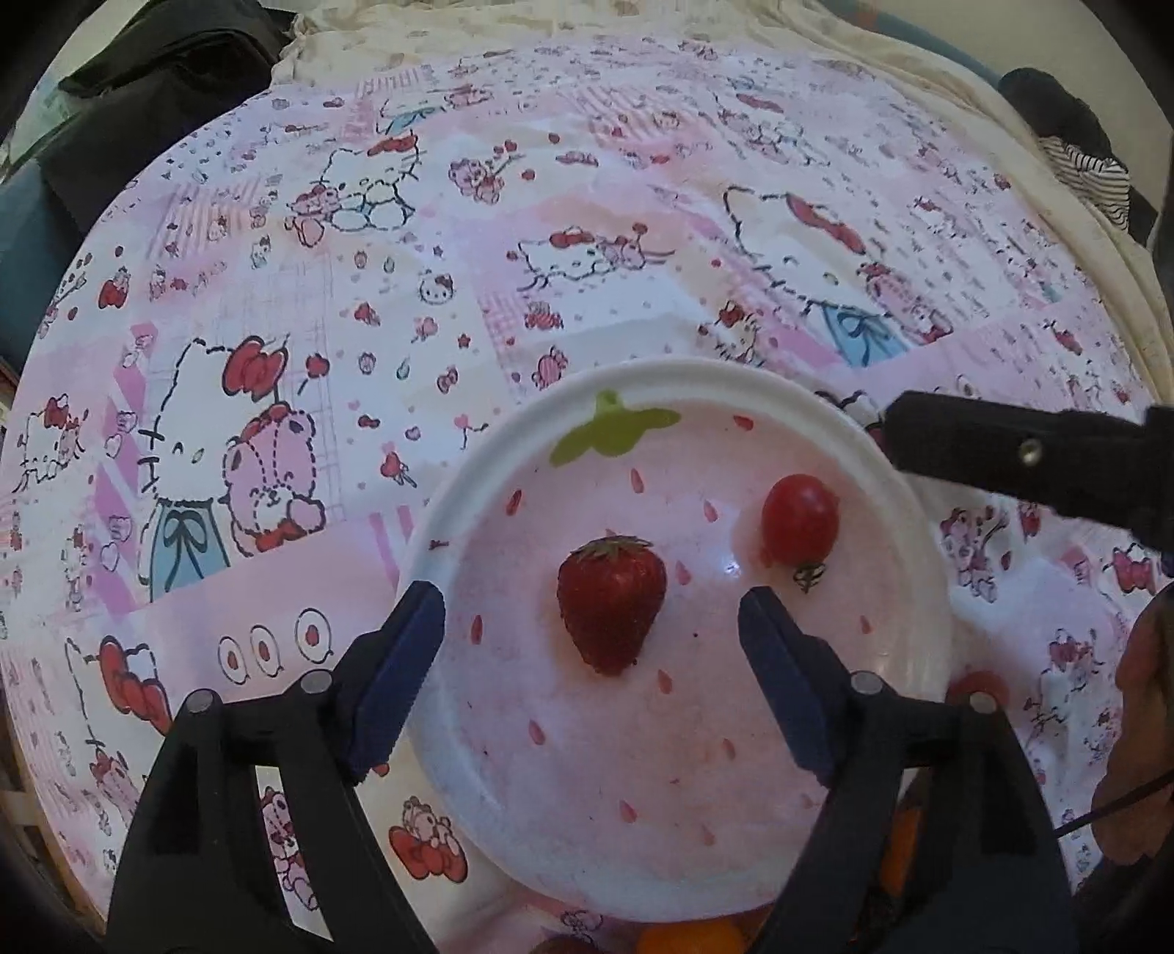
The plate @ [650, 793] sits 12.4 centimeters from the camera.
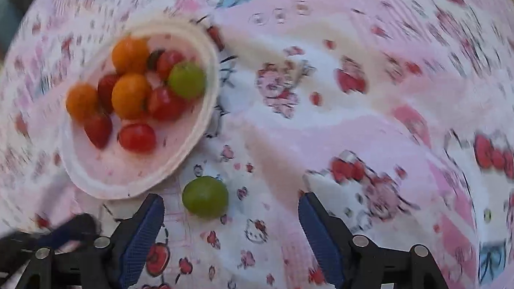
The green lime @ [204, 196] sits 15.3 centimeters from the camera.
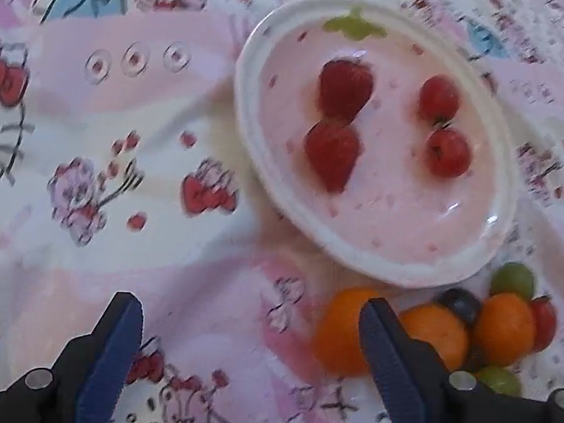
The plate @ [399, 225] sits 21.6 centimeters from the camera.
